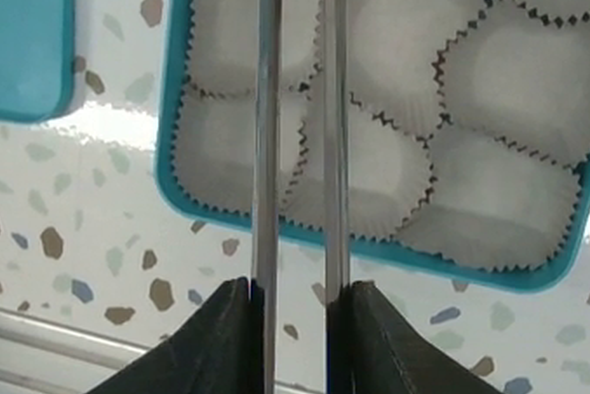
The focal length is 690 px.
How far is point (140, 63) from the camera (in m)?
0.351
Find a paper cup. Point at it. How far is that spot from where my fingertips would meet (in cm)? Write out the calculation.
Where the fingertips would meet: pixel (299, 297), depth ~ 14.9 cm
Paper cup: pixel (526, 81), depth ~ 30.8 cm
Forward = object depth - fingertip depth = 30.8 - 14.9 = 15.9 cm
Right of the fingertips ~ 10.1 cm
Down from the fingertips ~ -7.8 cm
Straight-line distance = sqrt(forward**2 + right**2 + down**2) = sqrt(15.9**2 + 10.1**2 + (-7.8)**2) = 20.4 cm
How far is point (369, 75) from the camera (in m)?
0.313
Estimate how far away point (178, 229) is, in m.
0.372
